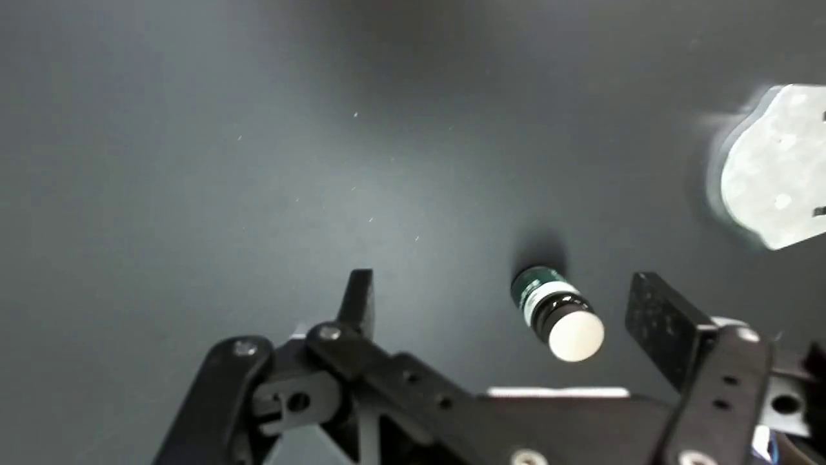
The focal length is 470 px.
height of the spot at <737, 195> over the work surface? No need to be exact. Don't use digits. Twenty-seven millimetres.
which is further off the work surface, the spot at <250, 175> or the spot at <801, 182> The spot at <801, 182>.
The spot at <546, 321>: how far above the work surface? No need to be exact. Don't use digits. One hundred ten millimetres.
